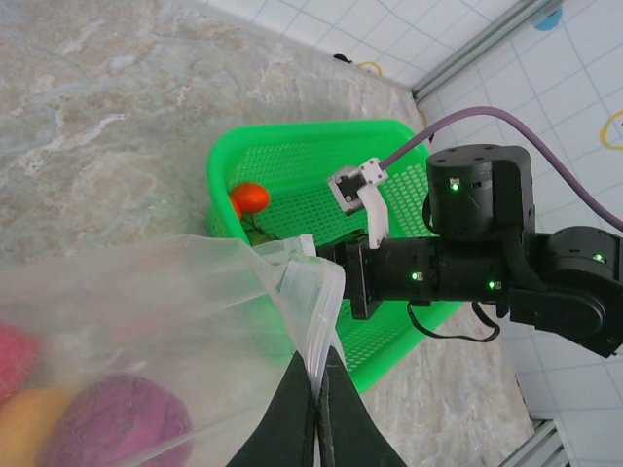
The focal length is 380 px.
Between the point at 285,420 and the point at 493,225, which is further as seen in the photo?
the point at 493,225

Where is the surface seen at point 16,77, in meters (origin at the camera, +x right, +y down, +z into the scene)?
(-0.270, -0.145, 0.346)

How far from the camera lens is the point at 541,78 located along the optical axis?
71.0 cm

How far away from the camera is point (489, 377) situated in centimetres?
62.5

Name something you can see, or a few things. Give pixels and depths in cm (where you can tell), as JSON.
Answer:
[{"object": "zipper", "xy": [313, 292]}, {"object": "clear zip-top bag", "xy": [136, 302]}, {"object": "basket", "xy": [292, 161], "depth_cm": 44.9}]

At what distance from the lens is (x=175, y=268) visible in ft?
1.18

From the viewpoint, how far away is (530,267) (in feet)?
0.83

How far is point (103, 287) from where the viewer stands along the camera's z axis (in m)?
0.33

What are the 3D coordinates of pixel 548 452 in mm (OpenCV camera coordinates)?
(411, 375, 651)

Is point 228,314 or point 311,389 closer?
point 311,389

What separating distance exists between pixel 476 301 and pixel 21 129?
0.41 metres

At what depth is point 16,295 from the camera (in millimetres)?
287

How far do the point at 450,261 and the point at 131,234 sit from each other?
283mm

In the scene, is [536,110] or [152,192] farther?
[536,110]

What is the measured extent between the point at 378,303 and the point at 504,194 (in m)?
0.14

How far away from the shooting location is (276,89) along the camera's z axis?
564 mm

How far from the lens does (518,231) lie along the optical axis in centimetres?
25.3

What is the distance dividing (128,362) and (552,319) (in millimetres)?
317
